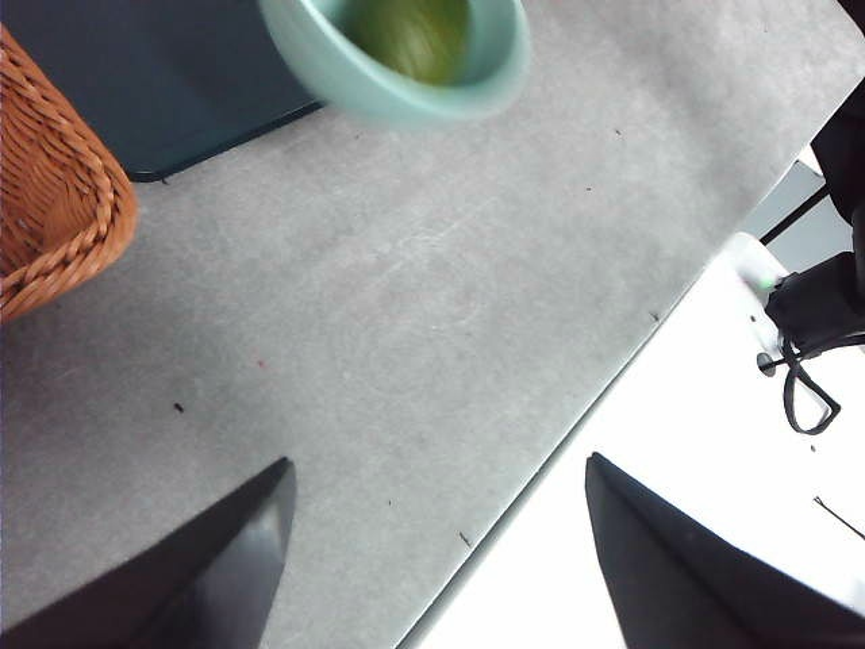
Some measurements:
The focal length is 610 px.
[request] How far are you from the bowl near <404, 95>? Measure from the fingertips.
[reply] 161mm
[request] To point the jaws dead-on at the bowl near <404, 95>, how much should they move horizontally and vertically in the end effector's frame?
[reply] left: 15mm and up: 71mm
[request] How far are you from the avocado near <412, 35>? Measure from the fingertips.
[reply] 214mm
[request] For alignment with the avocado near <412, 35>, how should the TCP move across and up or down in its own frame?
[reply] left: 14mm and up: 95mm
